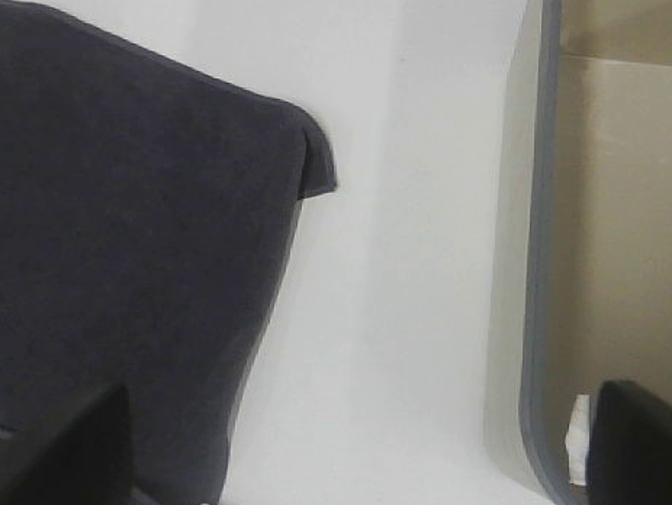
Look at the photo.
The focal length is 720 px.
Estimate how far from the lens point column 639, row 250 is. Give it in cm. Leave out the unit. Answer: 49.9
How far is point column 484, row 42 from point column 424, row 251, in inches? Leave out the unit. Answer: 6.9
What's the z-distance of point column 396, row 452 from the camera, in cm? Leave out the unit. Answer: 46.7
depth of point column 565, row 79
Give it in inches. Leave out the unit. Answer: 21.3
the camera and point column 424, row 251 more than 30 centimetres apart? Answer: yep
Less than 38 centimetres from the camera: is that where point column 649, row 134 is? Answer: nope
